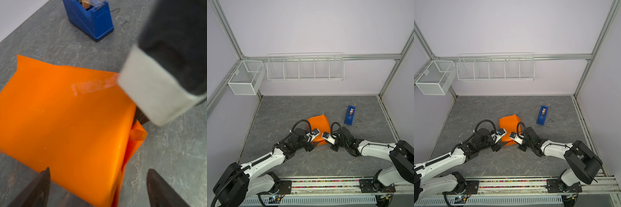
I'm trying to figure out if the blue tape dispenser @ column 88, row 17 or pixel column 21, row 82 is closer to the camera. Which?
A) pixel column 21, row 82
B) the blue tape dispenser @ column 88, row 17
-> A
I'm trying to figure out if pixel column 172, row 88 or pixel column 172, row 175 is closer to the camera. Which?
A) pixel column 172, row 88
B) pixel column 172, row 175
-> A
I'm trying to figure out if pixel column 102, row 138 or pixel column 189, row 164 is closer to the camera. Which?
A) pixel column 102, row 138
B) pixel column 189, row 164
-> A
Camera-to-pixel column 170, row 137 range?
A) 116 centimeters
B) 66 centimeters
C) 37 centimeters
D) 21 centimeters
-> D
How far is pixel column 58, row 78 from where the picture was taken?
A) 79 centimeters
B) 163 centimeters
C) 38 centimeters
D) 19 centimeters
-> D
